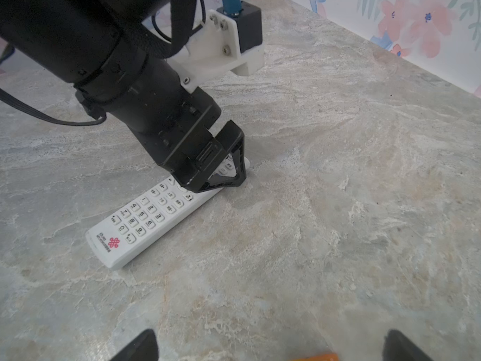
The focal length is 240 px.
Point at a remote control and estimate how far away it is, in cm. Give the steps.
Position in the image: (138, 224)
Opposite edges: (139, 196), (166, 231)
Apparent size = sqrt((166 - 139)^2 + (231 - 196)^2) = 44 px
True size: about 4.8 cm
Depth = focal length * true size / apparent size = 240 * 4.8 / 44 = 26.2 cm
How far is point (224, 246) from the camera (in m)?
0.253
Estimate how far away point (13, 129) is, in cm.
33.4
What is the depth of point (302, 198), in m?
0.288
